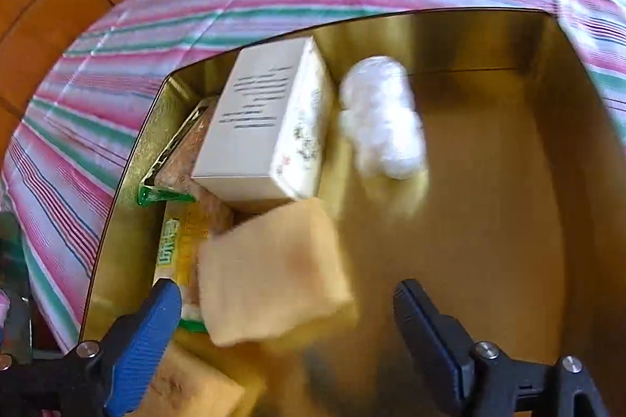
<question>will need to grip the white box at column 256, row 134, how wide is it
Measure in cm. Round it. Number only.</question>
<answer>7</answer>
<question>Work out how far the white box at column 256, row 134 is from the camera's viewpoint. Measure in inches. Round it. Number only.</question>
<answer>6</answer>
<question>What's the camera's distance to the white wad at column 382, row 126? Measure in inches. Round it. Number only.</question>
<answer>6</answer>
